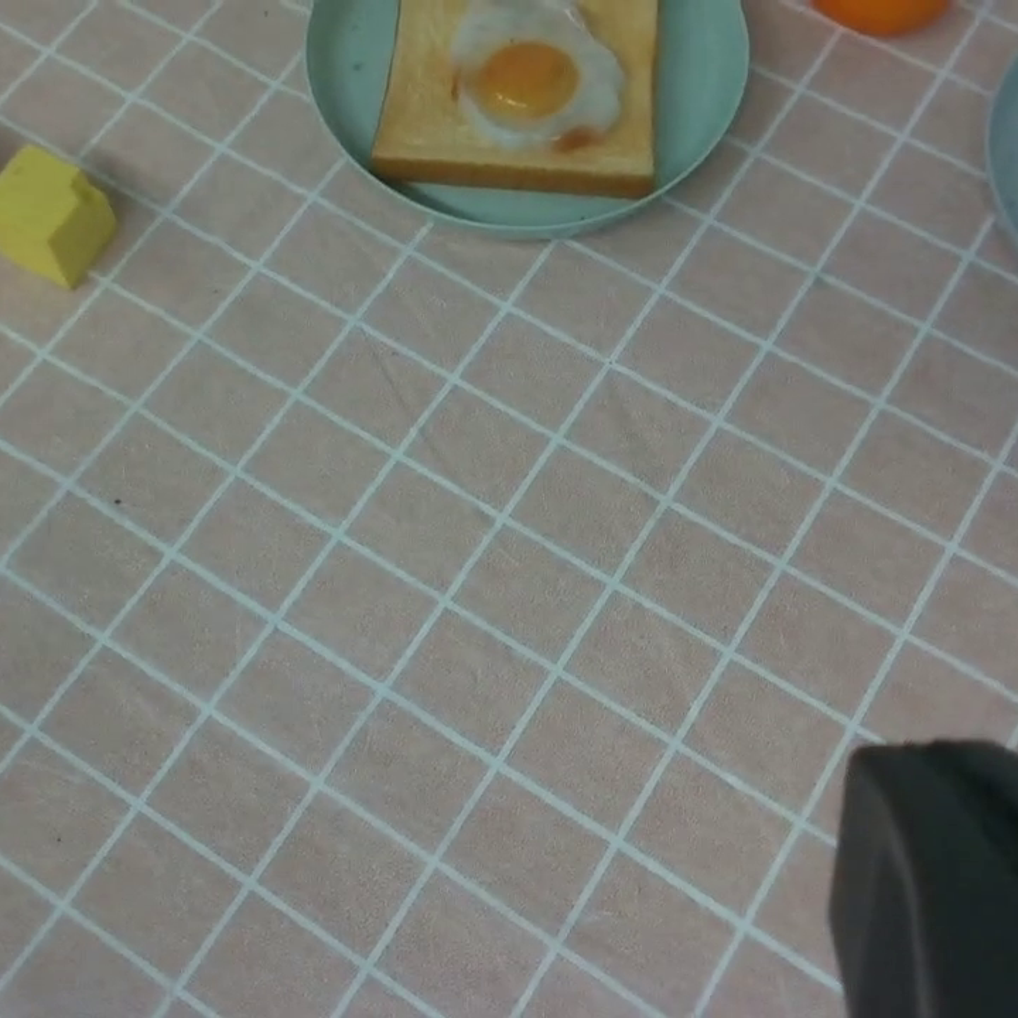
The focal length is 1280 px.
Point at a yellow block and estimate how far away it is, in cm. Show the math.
Position in the image: (44, 209)
Edges: (14, 262), (81, 173)
Apparent size = sqrt((81 - 14)^2 + (262 - 173)^2) = 111 px
Physical size ≈ 4.7 cm
Distance = focal length * physical size / apparent size = 1280 * 4.7 / 111 = 54.2 cm
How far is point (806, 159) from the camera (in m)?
0.540
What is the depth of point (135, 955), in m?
0.428
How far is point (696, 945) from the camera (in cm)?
42.4
